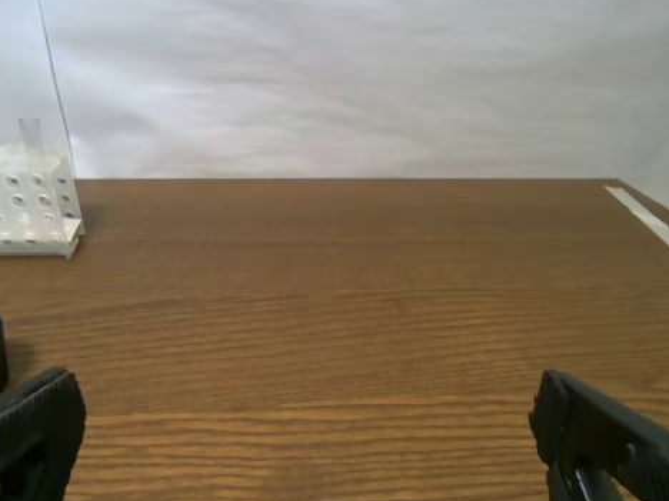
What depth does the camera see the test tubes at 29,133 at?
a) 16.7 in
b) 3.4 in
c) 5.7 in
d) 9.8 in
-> a
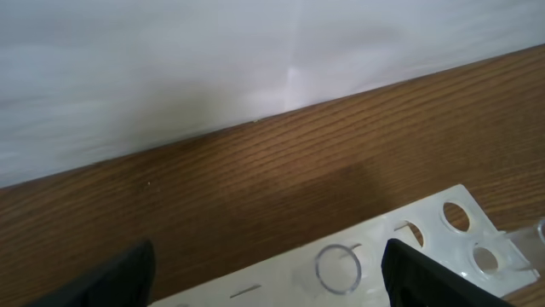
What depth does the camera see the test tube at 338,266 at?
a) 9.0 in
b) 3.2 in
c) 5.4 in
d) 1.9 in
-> c
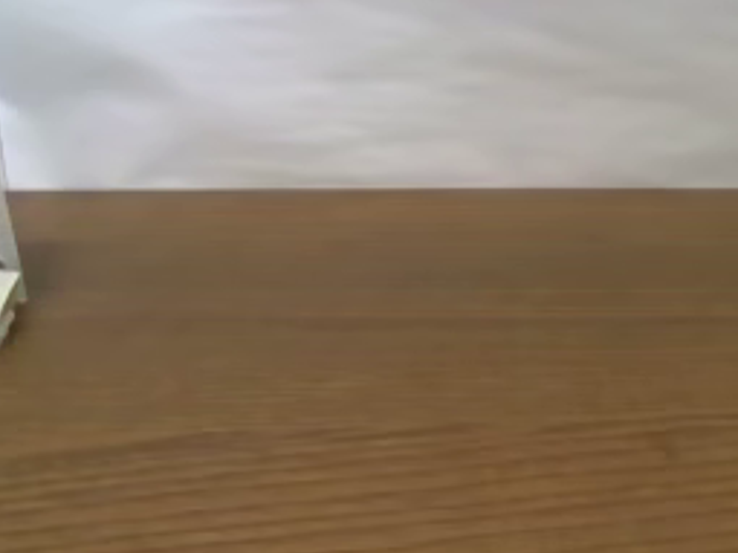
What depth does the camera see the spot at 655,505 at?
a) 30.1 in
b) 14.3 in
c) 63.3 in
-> b
